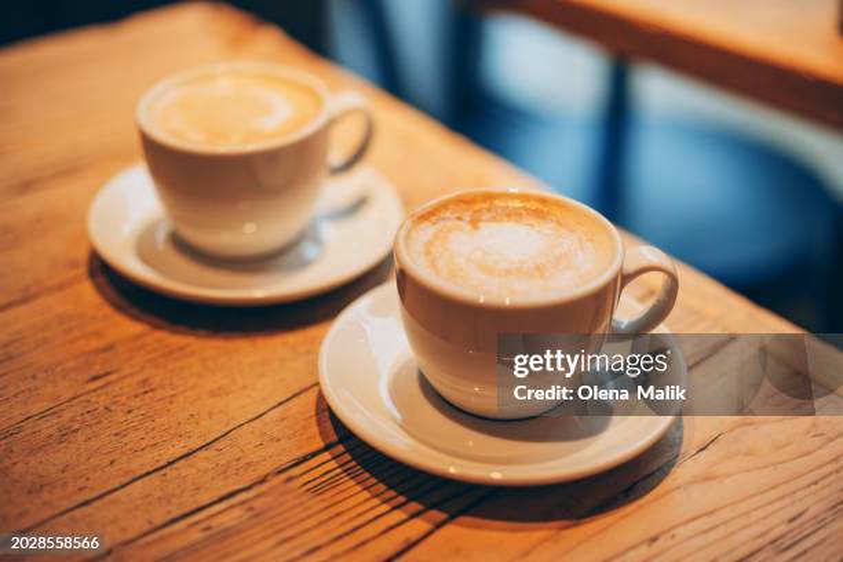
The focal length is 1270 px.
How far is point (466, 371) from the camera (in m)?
0.530
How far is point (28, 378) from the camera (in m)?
0.598
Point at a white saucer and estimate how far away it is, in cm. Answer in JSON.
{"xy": [449, 431], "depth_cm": 54.0}
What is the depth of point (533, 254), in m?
0.546
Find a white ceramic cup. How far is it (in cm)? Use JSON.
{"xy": [482, 320], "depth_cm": 51.2}
